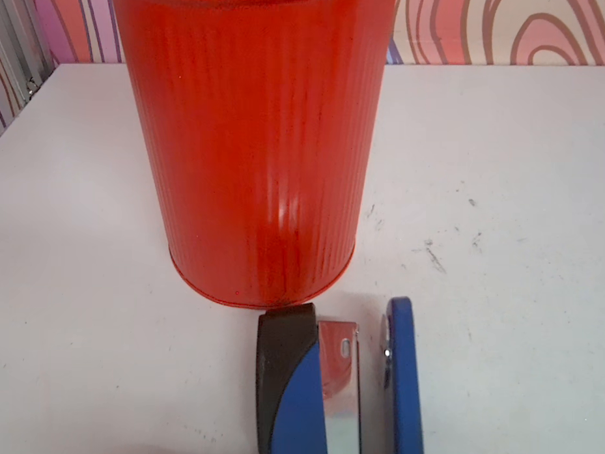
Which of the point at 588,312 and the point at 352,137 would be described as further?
the point at 588,312

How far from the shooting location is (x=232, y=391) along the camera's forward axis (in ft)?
0.602

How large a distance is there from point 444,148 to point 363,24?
18.9cm

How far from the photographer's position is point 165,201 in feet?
0.628

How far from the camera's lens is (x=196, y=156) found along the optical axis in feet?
0.531

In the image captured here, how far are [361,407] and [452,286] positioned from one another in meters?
0.094

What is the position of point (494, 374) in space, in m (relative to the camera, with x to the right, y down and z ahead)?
(0.080, 0.061, 0.203)

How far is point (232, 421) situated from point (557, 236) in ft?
0.652

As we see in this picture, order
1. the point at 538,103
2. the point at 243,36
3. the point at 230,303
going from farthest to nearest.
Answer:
the point at 538,103
the point at 230,303
the point at 243,36

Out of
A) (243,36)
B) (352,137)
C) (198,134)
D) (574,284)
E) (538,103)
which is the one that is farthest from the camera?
(538,103)

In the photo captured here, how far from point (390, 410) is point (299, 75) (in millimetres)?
110

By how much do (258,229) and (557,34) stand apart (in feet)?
1.183

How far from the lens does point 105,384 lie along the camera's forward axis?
0.589ft

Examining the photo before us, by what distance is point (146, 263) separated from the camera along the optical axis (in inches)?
9.11

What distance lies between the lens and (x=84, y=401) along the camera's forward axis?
0.173 m

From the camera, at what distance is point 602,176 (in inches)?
12.10

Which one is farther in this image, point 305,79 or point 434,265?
point 434,265

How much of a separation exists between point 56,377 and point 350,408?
0.131 m

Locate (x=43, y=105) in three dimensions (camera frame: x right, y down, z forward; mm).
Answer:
(-218, -97, 345)

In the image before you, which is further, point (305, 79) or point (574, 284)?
point (574, 284)

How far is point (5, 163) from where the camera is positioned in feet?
0.947

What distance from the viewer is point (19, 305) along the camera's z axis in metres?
0.206

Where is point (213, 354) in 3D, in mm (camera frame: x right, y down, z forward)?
(-42, 56, 195)
